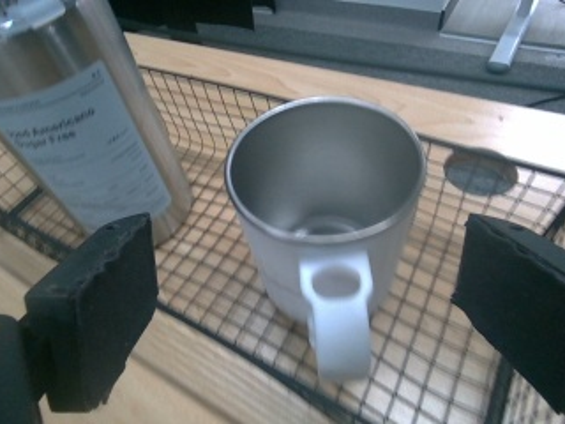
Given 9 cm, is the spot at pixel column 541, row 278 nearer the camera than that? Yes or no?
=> Yes.
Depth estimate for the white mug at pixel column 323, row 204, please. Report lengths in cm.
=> ~25.4 cm.
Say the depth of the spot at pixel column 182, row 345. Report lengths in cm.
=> ~23.1 cm.
